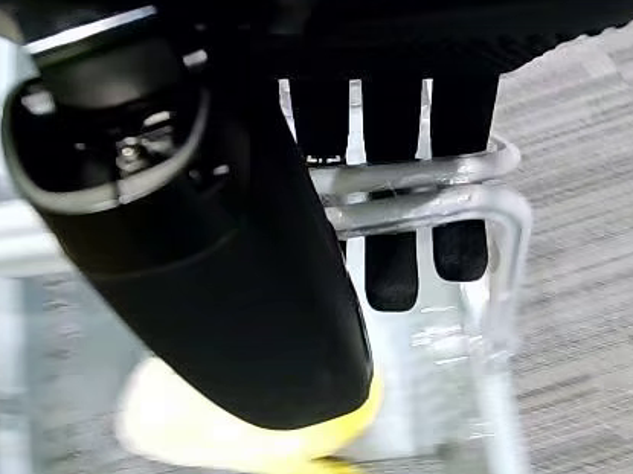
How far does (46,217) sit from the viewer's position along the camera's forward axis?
0.060m

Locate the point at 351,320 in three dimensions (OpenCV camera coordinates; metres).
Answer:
(0.007, 0.016, 0.089)

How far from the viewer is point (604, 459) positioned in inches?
19.78

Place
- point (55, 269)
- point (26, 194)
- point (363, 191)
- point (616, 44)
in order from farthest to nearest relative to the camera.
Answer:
point (616, 44)
point (55, 269)
point (363, 191)
point (26, 194)

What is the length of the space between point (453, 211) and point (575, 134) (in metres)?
0.648

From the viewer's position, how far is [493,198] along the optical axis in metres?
0.102

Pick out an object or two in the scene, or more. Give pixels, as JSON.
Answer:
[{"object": "yellow vegetable", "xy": [229, 430]}]

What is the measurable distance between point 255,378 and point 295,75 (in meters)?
0.053

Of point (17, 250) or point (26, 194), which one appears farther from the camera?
point (17, 250)

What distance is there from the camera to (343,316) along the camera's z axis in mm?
85

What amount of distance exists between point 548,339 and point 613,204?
8.16 inches

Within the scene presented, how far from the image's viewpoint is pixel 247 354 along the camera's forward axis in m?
0.080

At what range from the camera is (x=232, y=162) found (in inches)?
2.33

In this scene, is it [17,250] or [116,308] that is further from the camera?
[17,250]

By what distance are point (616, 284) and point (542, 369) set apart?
14.7 centimetres

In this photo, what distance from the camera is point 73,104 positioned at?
2.42 inches

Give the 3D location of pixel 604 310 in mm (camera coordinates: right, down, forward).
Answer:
(360, 91, 550)

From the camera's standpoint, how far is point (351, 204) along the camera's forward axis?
101 millimetres
